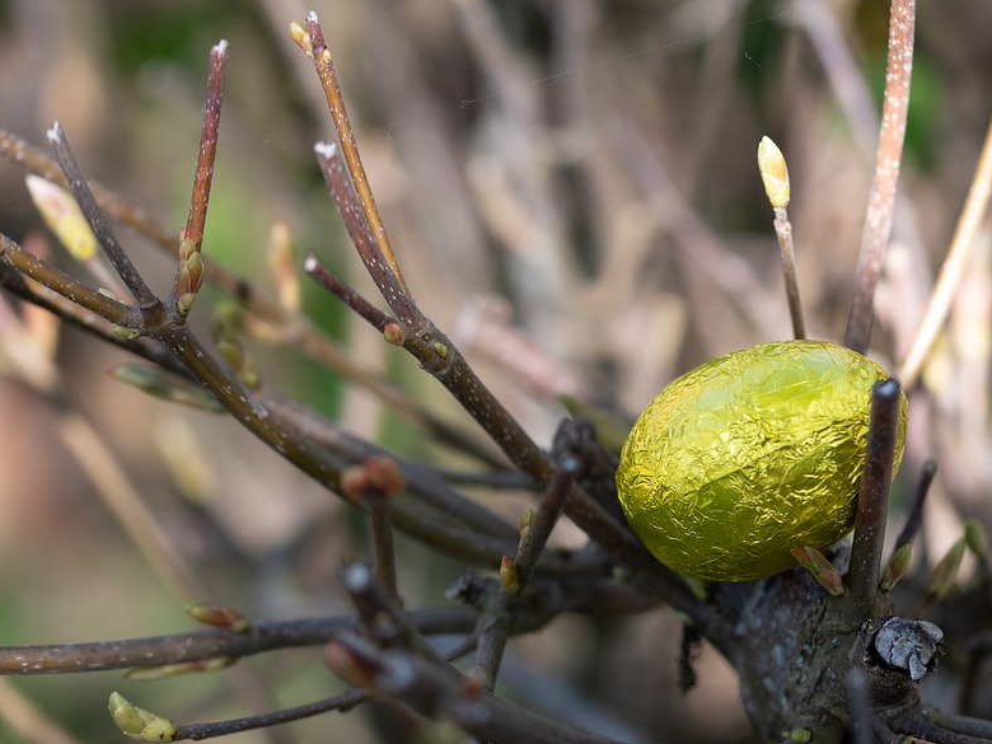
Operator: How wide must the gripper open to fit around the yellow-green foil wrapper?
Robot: Approx. 28 mm
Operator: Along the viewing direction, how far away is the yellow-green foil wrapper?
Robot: Approx. 202 mm
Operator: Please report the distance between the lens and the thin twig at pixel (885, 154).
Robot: Approx. 229 mm
